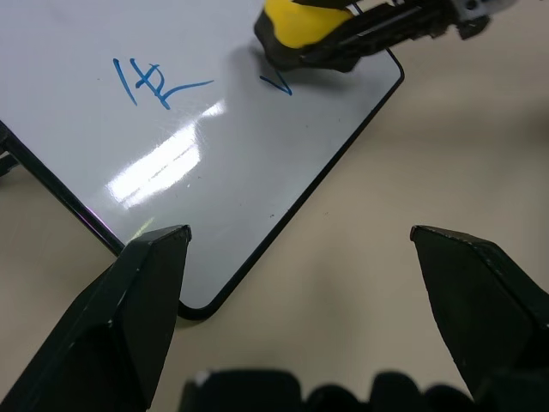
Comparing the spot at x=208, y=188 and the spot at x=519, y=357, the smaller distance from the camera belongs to the spot at x=519, y=357.
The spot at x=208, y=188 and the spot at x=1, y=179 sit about 5.5 inches from each other.
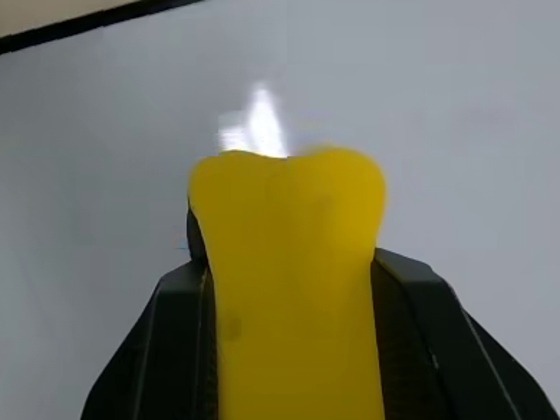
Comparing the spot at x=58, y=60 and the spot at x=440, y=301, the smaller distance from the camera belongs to the spot at x=440, y=301.
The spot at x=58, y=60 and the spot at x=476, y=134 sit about 3.8 inches from each other.
